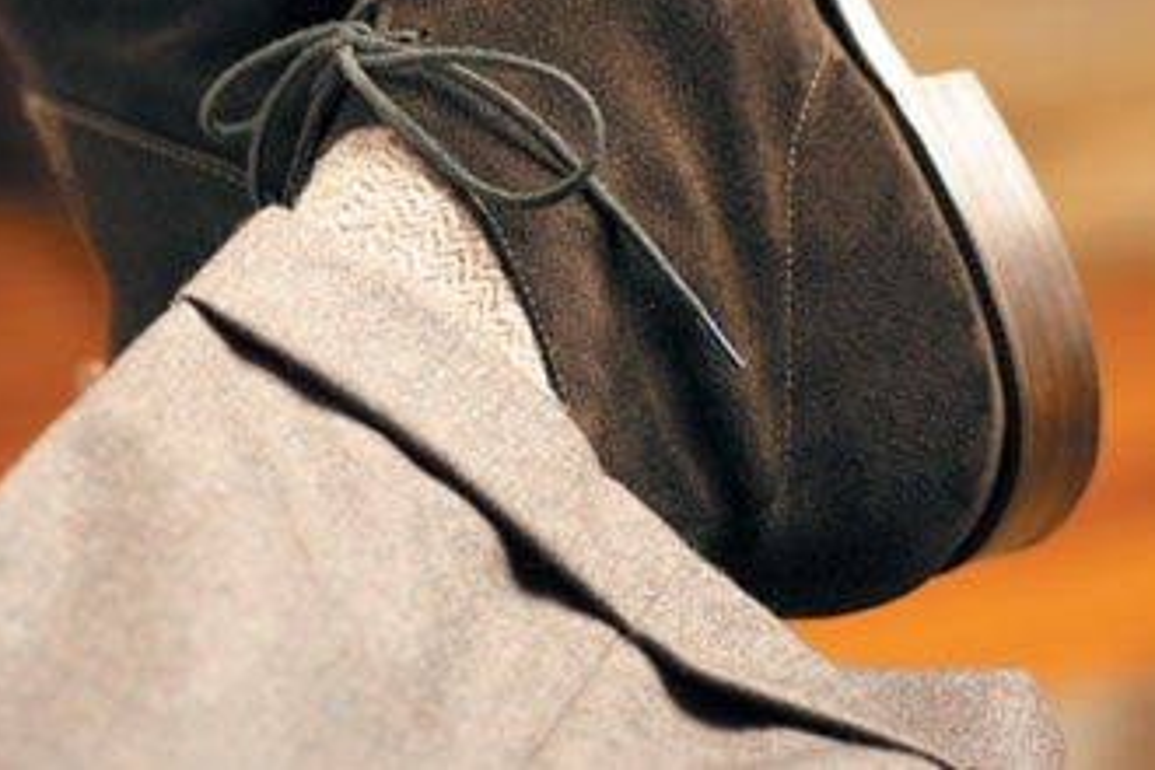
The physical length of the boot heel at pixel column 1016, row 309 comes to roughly 7.9 centimeters.
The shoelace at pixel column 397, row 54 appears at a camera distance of 74.6 centimeters.
